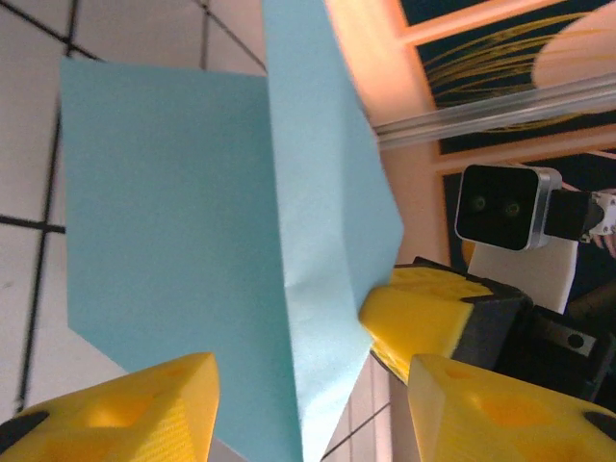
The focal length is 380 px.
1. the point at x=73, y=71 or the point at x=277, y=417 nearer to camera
the point at x=277, y=417
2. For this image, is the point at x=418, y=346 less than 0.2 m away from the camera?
yes
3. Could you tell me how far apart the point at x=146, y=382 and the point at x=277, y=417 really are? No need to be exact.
0.10 m
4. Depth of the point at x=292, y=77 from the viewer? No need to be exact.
0.10 m
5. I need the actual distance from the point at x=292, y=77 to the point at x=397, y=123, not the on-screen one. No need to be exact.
0.72 m
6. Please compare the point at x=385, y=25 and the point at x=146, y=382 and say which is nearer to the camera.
the point at x=146, y=382
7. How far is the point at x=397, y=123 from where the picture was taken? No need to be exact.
0.78 m
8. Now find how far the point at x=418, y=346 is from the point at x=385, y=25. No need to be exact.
0.50 m
